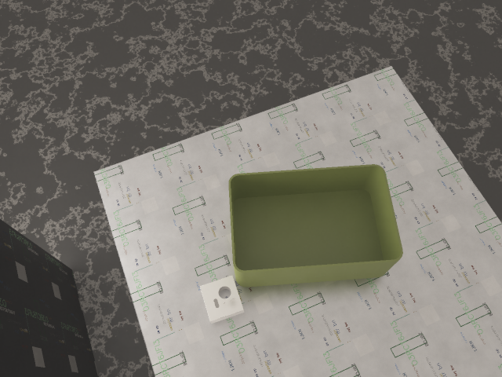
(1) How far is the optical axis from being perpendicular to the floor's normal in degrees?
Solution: 65
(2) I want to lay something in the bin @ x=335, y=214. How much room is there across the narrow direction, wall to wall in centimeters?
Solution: 23.7
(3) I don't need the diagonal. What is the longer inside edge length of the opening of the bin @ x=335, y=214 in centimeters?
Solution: 37.3
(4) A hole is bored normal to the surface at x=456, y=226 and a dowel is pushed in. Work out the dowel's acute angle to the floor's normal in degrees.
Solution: 0
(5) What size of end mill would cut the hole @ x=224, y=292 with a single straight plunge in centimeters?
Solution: 3.0
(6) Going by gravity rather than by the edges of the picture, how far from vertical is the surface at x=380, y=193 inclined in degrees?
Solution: 0
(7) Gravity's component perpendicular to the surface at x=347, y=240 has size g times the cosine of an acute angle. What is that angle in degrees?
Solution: 0
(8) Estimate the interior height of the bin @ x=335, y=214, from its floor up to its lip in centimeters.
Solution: 13.6
